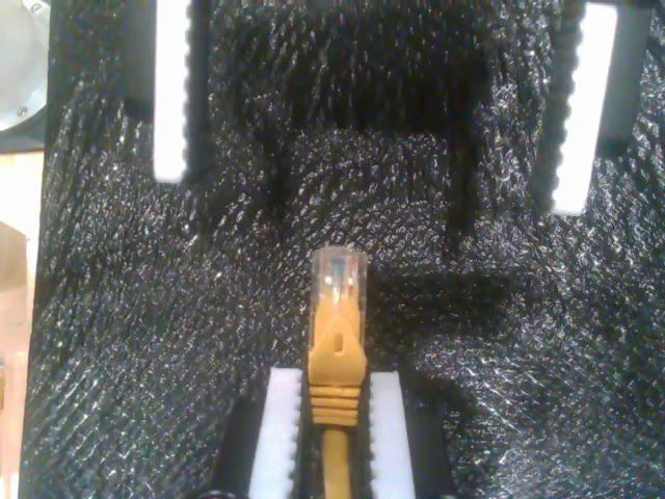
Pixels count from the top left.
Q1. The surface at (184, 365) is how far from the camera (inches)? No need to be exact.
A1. 14 inches.

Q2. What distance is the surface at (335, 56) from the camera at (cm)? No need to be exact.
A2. It's roughly 40 centimetres from the lens.

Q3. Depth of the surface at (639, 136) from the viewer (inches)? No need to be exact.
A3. 14 inches.

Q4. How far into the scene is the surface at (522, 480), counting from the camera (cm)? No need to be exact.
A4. Looks like 19 centimetres.

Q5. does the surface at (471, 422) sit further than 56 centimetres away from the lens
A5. No

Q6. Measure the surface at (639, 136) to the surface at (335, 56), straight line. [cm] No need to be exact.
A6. The distance is about 18 centimetres.

